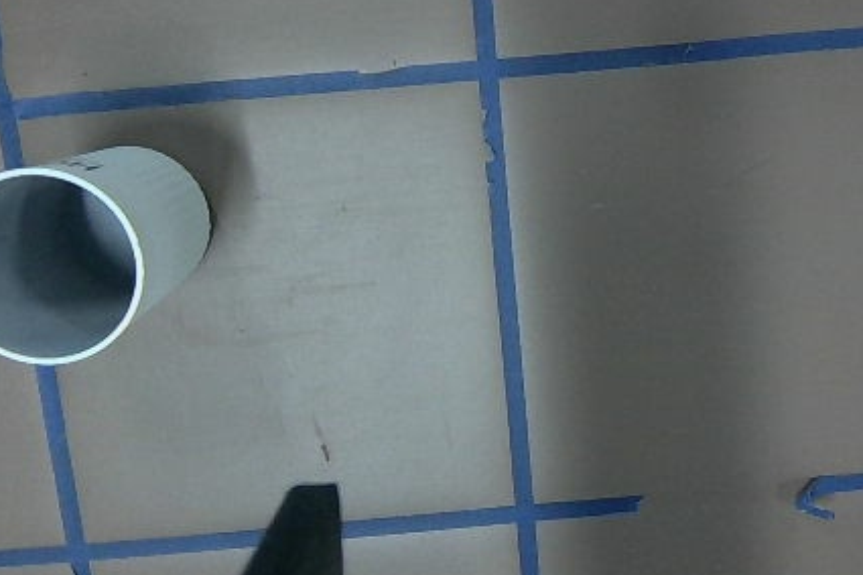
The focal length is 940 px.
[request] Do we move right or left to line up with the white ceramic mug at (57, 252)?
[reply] Left, judging by the image.
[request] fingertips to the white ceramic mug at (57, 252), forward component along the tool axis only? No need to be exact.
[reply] 30 centimeters ahead.
